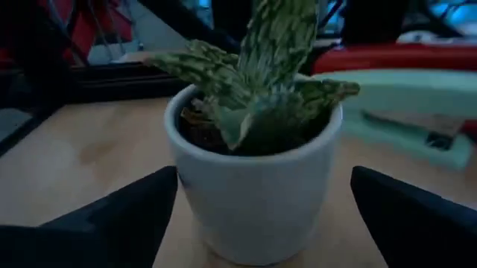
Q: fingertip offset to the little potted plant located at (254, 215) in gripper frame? To get to the little potted plant: 5 millimetres left, 6 millimetres down and 20 millimetres back.
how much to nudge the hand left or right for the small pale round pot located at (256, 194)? 5 millimetres left, approximately.
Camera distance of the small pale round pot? Roughly 85 millimetres from the viewpoint.
